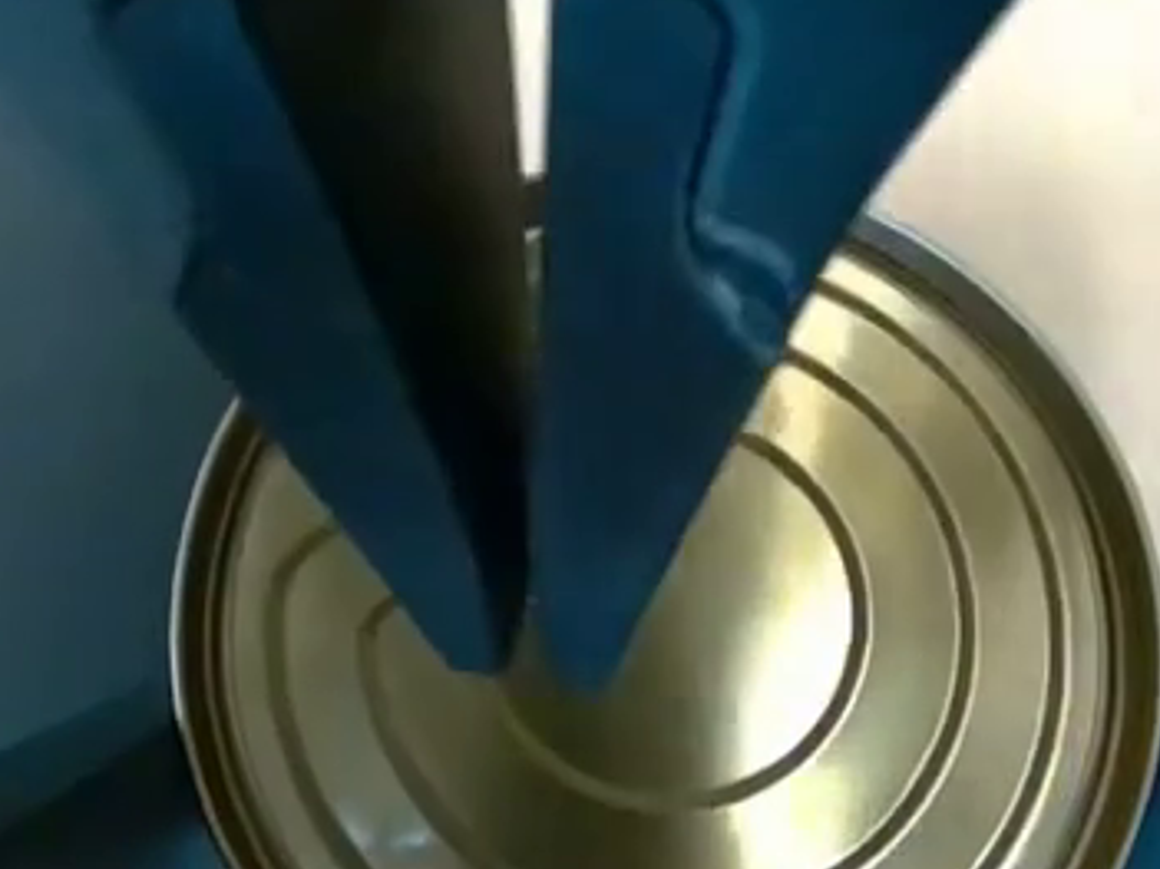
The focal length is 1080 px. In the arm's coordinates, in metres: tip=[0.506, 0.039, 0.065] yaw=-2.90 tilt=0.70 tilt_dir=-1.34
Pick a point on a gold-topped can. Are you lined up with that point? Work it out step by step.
Gold-topped can: at (672, 698)
Spot straight below the gripper: (659, 696)
Error right in the picture ≈ -0.001 m
Error up in the picture ≈ -0.004 m
Picture right, in the arm's axes = (cos(yaw), sin(yaw)) = (cos(-2.90), sin(-2.90)) = (-0.971, -0.239)
Picture up, in the arm's axes = (-sin(yaw), cos(yaw)) = (0.239, -0.971)
Move = error right * picture right + error up * picture up = -0.001 * (-0.971, -0.239) + (-0.004) * (0.239, -0.971) = (0.000, 0.004) m
Goal = tip + move = (0.506, 0.039) + (0.000, 0.004) = (0.506, 0.043) m
Length of the move = sqrt(0.000^2 + 0.004^2) = 0.004 m
Lined up (within 0.02 m)? 0.004 < 0.02, so yes
